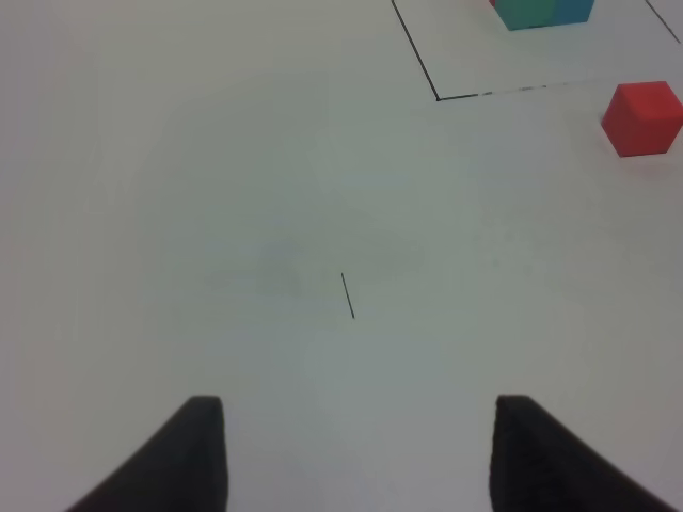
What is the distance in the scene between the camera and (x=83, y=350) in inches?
15.50

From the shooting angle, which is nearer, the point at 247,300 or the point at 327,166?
the point at 247,300

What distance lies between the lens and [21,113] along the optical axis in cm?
51.9

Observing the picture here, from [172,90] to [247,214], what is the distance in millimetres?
152

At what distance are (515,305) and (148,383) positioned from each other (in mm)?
230

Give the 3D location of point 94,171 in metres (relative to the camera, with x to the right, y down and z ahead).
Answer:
(-0.181, -0.060, 0.483)

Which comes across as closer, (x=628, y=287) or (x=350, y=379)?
(x=350, y=379)

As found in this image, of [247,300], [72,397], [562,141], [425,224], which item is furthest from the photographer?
[562,141]

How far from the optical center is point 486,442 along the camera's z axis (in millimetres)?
361

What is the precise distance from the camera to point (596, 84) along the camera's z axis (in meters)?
0.545

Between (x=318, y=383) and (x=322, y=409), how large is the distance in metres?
0.016

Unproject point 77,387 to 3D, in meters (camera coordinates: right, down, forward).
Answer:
(-0.152, 0.078, 0.379)

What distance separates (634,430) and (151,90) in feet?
1.415

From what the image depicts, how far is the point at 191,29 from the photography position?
1.929 feet

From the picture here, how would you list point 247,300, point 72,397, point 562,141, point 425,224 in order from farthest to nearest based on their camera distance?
point 562,141, point 425,224, point 247,300, point 72,397

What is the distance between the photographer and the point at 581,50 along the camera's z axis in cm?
57.3

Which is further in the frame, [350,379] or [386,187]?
[386,187]

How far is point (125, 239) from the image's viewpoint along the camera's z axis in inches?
17.51

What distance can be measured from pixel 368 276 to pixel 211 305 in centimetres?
10.3

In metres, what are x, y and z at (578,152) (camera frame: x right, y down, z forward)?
(0.182, -0.077, 0.498)

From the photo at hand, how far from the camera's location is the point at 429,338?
15.75 inches

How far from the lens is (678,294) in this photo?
421mm

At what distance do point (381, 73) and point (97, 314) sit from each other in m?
0.304
